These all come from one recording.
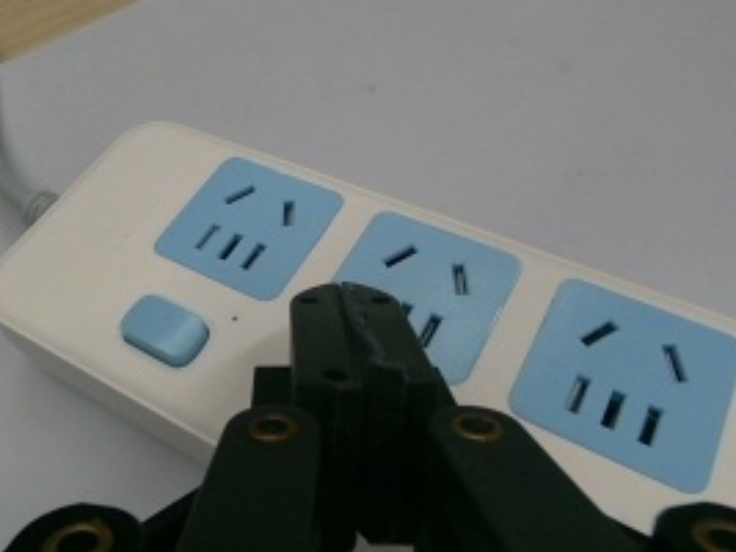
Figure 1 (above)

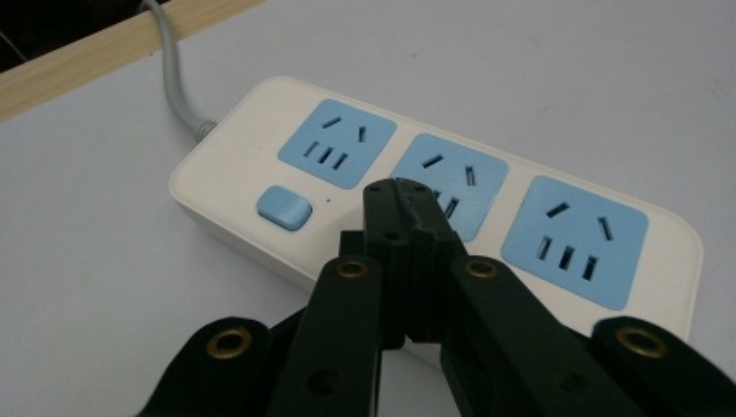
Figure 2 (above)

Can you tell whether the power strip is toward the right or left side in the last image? Right.
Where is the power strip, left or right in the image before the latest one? Right.
